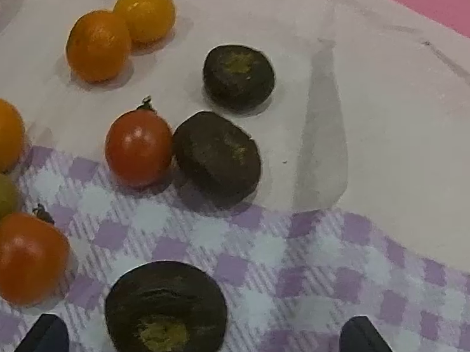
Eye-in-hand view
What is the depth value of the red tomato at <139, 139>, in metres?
0.150 metres
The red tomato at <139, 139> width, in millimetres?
29 millimetres
